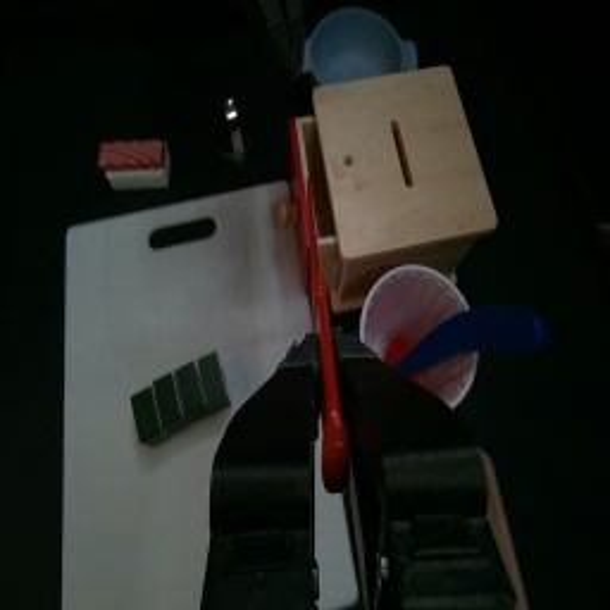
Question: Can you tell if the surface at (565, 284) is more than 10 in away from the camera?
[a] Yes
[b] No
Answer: a

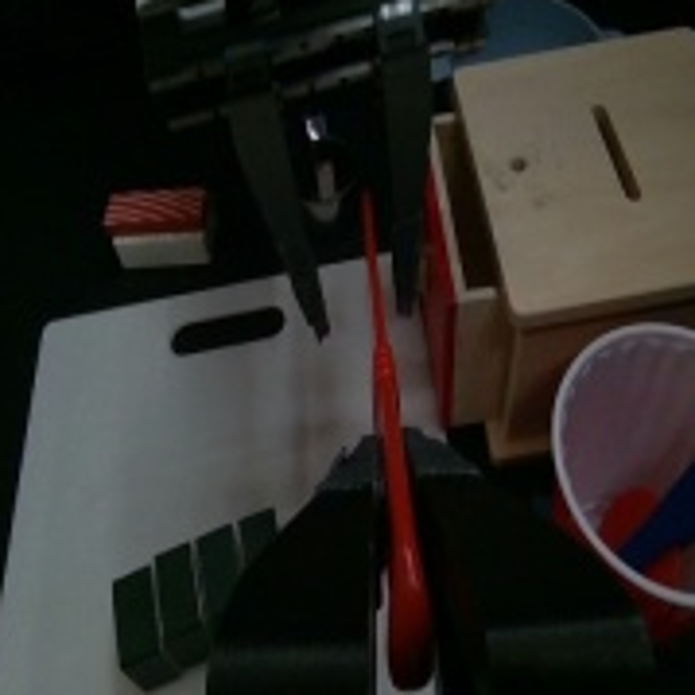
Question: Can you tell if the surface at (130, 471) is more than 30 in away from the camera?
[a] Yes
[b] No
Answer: b

